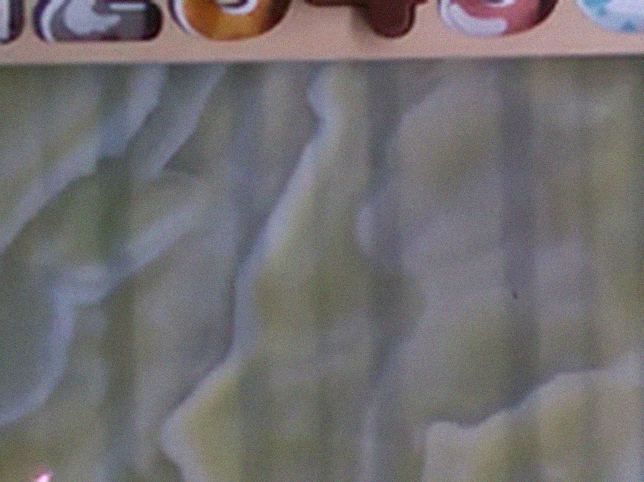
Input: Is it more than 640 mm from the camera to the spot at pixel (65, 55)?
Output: nope
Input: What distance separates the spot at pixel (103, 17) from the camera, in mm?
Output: 435
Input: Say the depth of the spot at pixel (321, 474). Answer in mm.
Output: 435
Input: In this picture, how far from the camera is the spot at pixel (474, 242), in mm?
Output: 428
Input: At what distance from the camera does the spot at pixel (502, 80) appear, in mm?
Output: 426
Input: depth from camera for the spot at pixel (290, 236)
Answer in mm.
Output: 435
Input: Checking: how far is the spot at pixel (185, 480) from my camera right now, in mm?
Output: 440
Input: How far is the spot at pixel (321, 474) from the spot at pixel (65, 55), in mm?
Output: 145
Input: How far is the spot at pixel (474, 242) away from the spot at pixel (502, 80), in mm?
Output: 49
